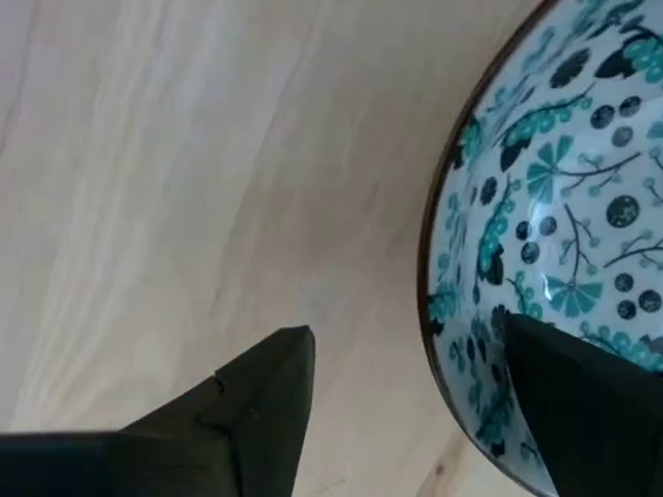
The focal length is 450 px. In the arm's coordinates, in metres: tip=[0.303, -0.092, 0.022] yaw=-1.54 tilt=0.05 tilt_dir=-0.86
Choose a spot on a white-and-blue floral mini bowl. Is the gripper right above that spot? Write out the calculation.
White-and-blue floral mini bowl: pixel (613, 216)
Where the gripper would land: (392, 278)
Gap right in the image ≈ 0.061 m
Gap up in the image ≈ 0.023 m
Image right, in the arm's axes = (cos(yaw), sin(yaw)) = (cos(-1.54), sin(-1.54)) = (0.031, -1.000)
Image up, in the arm's axes = (-sin(yaw), cos(yaw)) = (1.000, 0.031)
Move = gap right × image right + gap up × image up = 0.061 × (0.031, -1.000) + 0.023 × (1.000, 0.031) = (0.025, -0.060) m
Goal = tip + move = (0.303, -0.092) + (0.025, -0.060) = (0.328, -0.152) m
Length of the move = √(0.025² + (-0.060)²) = 0.065 m
Lined up (within 0.02 m)? 0.065 ≥ 0.02, so no
